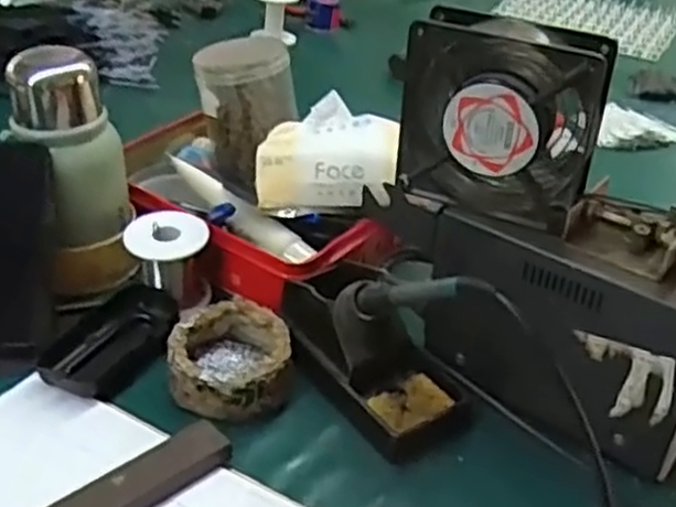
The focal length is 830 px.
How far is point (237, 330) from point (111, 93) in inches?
18.61

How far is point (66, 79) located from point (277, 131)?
177 mm

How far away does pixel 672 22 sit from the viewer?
1.313 metres

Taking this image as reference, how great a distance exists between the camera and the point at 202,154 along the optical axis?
804 millimetres

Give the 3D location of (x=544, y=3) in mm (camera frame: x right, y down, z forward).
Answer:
(342, -414, 1367)

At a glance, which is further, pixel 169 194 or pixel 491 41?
pixel 169 194

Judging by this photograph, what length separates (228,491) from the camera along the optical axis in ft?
1.662

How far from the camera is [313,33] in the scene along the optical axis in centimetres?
120.4

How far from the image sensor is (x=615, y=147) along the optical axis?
95.8 centimetres

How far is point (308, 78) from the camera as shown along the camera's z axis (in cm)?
113.7

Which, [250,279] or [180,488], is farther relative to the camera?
[250,279]

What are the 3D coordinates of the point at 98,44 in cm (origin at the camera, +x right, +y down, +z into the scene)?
(-29.1, -25.5, 100.8)

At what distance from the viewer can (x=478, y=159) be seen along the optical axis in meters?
0.523

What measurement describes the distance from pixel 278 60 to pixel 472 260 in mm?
290

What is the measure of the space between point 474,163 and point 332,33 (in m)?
0.750

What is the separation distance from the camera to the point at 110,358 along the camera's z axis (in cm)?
59.2

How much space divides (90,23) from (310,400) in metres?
0.663

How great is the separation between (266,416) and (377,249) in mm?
190

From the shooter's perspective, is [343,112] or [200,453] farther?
[343,112]

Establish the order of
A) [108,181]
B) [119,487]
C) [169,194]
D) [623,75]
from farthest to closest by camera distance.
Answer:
1. [623,75]
2. [169,194]
3. [108,181]
4. [119,487]

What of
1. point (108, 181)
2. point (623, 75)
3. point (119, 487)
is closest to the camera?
point (119, 487)

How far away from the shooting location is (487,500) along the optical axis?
526mm

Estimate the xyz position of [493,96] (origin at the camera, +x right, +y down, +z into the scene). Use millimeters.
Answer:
(94, -95, 499)
